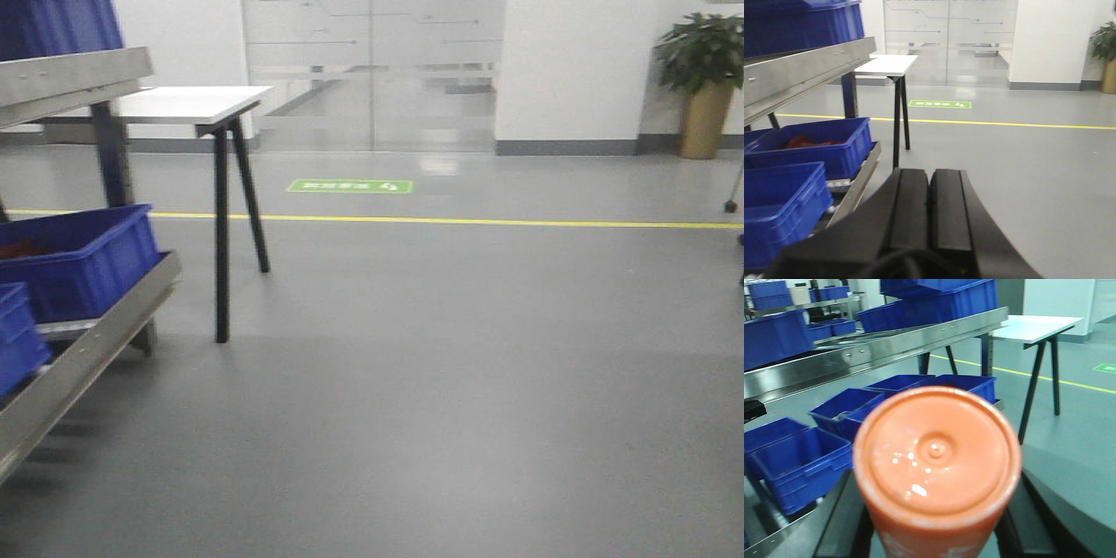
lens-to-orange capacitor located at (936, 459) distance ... 8 centimetres
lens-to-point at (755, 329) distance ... 94 centimetres
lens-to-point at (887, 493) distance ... 8 centimetres
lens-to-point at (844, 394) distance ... 180 centimetres
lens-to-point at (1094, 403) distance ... 290 centimetres
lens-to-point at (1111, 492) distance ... 178 centimetres
